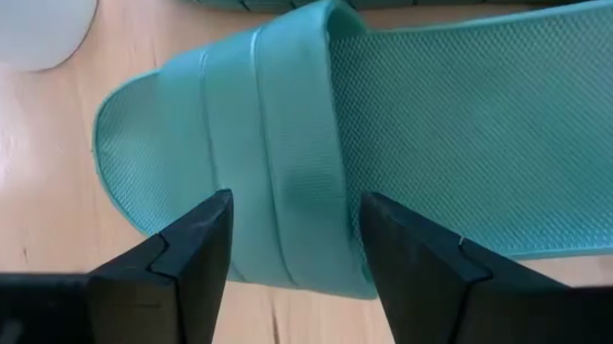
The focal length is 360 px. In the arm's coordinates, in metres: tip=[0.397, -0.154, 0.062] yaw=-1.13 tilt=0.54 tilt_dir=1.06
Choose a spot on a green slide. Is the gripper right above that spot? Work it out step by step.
Green slide: pixel (272, 155)
Going straight down, the gripper lands at: (303, 208)
Offset right in the image: about -0.010 m
Offset up in the image: about 0.018 m
Image right, in the arm's axes = (cos(yaw), sin(yaw)) = (cos(-1.13), sin(-1.13)) = (0.427, -0.904)
Image up, in the arm's axes = (-sin(yaw), cos(yaw)) = (0.904, 0.427)
Move = offset right * image right + offset up * image up = -0.010 * (0.427, -0.904) + 0.018 * (0.904, 0.427) = (0.012, 0.017) m
Target = tip + move = (0.397, -0.154) + (0.012, 0.017) = (0.409, -0.137) m
Length of the move = sqrt(0.012^2 + 0.017^2) = 0.021 m
Lined up (within 0.02 m)? 0.021 >= 0.02, so no
